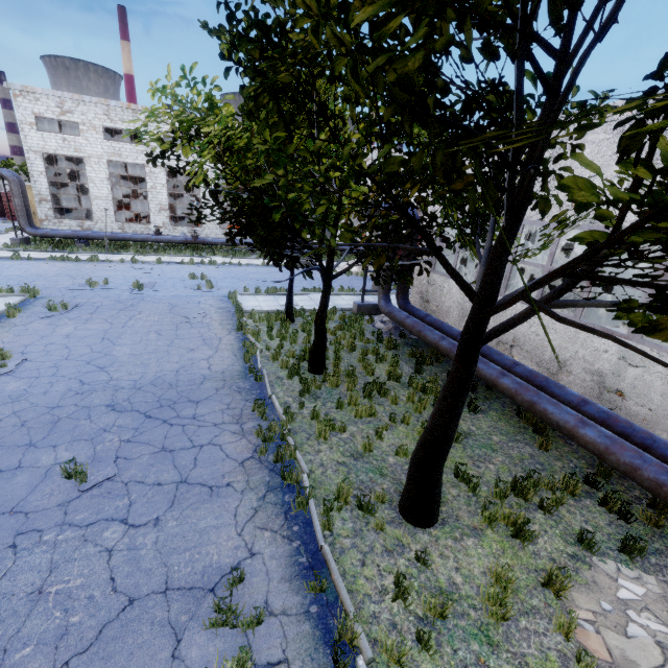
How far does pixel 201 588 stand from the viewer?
4.62m

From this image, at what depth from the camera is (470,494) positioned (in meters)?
6.62

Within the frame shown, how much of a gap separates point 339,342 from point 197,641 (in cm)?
940

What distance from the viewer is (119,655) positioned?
3.88m

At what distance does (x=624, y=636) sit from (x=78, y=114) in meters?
39.8

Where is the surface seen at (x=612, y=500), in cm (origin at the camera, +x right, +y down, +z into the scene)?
(542, 325, 651)

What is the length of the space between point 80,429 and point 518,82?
941cm

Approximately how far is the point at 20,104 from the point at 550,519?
40.2 m

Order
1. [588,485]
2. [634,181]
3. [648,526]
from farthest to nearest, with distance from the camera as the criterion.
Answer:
[588,485] > [648,526] > [634,181]

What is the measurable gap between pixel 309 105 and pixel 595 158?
740 centimetres

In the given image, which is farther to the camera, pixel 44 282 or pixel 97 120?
pixel 97 120

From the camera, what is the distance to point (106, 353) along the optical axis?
10.7 m

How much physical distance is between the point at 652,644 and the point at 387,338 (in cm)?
1023

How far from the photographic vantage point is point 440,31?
2.62 metres

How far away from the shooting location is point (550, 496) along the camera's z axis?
22.2 feet

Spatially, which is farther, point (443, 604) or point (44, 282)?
point (44, 282)

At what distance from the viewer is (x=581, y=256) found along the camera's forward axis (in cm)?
303

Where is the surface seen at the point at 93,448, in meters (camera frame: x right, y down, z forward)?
(-4.94, 2.35, 6.86)

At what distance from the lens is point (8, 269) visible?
1894cm

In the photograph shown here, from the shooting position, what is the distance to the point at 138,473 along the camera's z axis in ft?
20.9

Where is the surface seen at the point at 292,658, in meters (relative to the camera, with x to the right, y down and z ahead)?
(-0.49, 3.88, 4.00)

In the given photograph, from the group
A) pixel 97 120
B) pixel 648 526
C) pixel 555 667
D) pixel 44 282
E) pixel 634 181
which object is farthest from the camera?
pixel 97 120

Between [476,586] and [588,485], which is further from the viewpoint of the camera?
[588,485]
